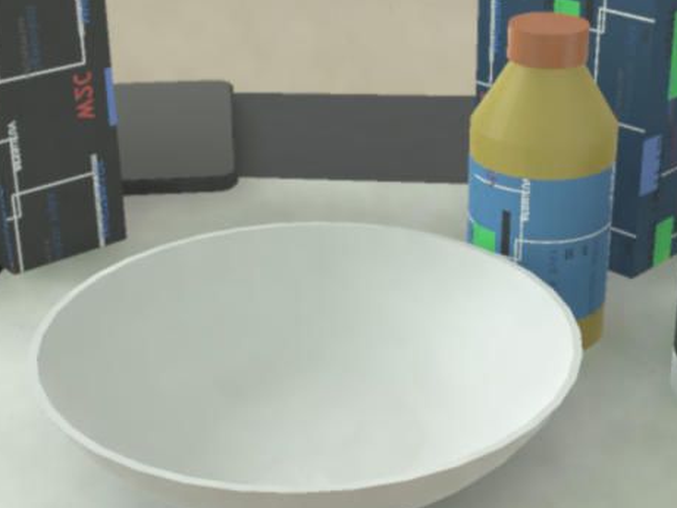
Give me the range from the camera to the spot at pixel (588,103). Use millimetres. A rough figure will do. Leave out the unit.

508

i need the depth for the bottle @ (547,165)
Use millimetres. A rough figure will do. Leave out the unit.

505

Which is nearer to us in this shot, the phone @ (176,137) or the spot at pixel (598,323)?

spot at pixel (598,323)

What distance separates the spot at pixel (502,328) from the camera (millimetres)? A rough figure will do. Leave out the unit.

506

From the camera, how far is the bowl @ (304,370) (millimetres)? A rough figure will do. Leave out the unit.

526

